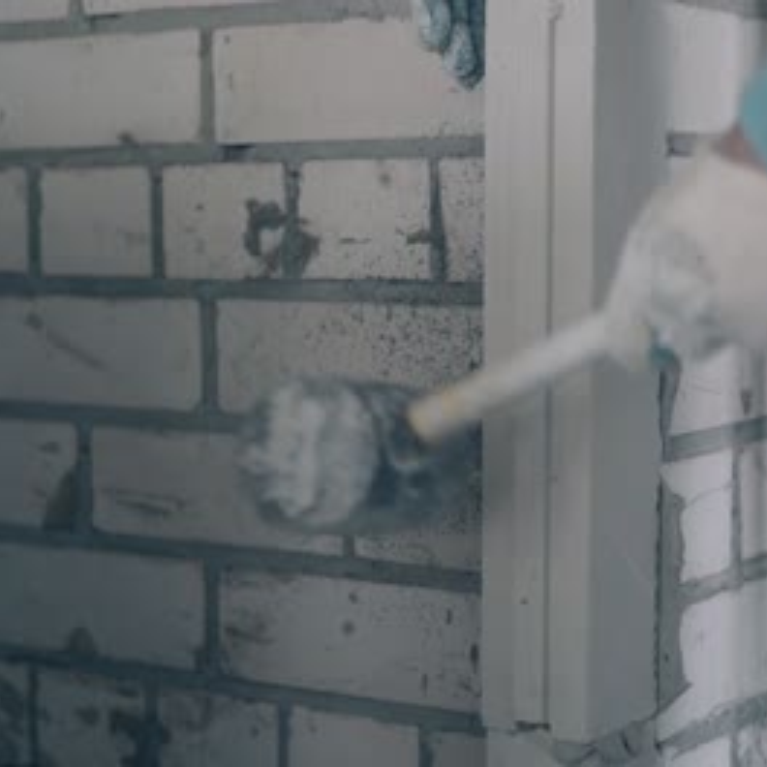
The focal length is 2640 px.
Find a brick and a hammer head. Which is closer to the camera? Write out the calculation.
Brick: pixel (335, 85), depth ≈ 214.0 cm
Hammer head: pixel (344, 460), depth ≈ 183.5 cm
Comparison: 183.5 < 214.0
Closer: hammer head
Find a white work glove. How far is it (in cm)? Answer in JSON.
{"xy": [716, 265], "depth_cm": 169.9}
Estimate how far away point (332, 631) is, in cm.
217.7
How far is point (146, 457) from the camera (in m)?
2.264
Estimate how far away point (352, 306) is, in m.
2.154
